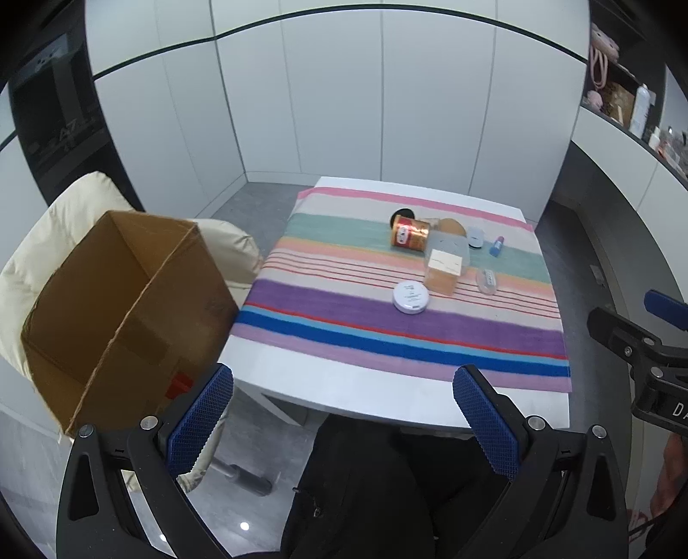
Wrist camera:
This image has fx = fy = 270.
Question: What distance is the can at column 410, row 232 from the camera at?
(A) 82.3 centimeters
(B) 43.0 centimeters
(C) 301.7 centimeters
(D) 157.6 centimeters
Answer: B

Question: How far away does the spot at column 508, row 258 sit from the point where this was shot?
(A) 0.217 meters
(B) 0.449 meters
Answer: B

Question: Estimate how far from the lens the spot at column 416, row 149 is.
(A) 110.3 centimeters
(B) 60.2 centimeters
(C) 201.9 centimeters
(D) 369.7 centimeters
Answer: A

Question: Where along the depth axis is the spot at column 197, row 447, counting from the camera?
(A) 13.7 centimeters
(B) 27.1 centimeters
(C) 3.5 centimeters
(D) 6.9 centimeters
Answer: D

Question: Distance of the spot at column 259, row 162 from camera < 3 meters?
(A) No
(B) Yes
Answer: B

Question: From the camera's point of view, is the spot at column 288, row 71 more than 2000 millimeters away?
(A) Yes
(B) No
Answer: B

